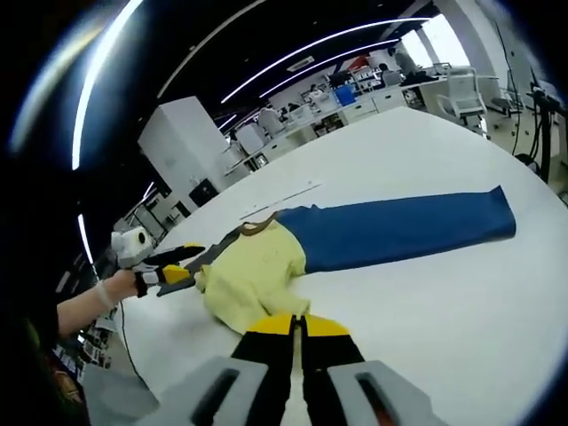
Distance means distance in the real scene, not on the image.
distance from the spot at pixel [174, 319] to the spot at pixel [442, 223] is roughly twenty-two inches
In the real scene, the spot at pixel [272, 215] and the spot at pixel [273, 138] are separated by ninety-three inches, point to point.
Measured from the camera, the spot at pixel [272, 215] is seventeen inches away.
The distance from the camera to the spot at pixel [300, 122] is eighty-two inches.
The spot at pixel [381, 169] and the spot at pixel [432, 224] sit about eight inches from each other.
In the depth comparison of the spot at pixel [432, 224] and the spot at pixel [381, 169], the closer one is the spot at pixel [432, 224].
